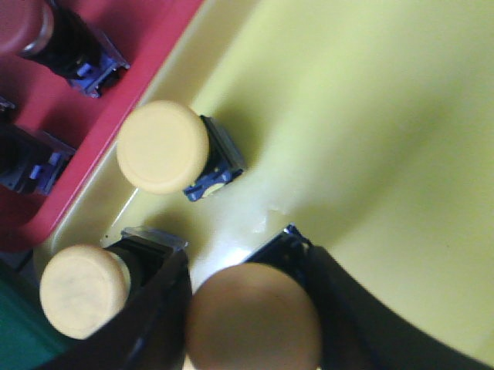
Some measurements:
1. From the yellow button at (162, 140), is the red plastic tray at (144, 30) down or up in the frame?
up
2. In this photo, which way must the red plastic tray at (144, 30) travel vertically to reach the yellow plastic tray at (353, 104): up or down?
down
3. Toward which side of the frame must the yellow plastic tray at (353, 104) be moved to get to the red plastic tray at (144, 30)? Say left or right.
left
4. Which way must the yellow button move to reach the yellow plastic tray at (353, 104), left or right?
right
